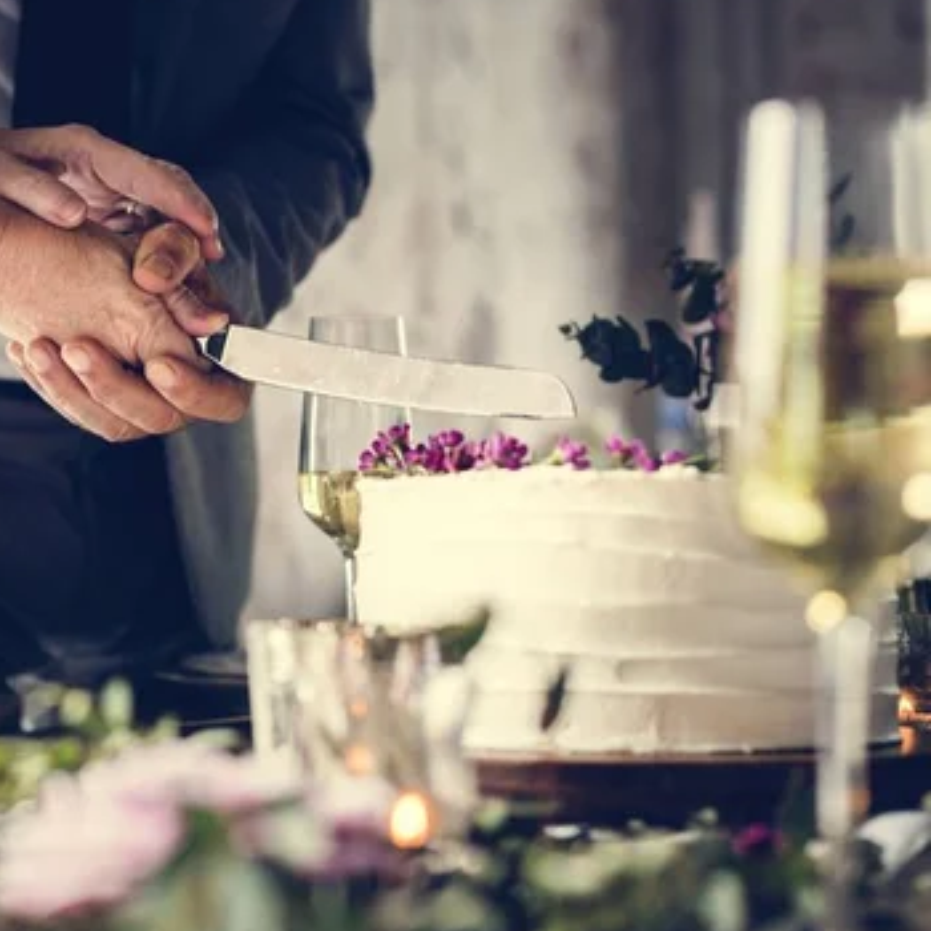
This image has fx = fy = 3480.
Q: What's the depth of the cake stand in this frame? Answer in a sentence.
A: Seen from the camera, the cake stand lies at a depth of 1.5 meters.
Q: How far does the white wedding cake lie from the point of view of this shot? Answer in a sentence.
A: From the lens, the white wedding cake is about 1.6 meters away.
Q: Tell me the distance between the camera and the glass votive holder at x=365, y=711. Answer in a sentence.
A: The glass votive holder at x=365, y=711 appears at a camera distance of 1.4 meters.
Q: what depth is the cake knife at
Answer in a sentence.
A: From where the picture was taken, the cake knife is about 1.9 meters away.
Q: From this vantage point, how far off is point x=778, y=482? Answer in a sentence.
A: The range from the camera to point x=778, y=482 is 1.3 meters.
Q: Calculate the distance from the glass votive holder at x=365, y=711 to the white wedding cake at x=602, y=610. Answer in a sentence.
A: The distance from the glass votive holder at x=365, y=711 to the white wedding cake at x=602, y=610 is 0.3 meters.
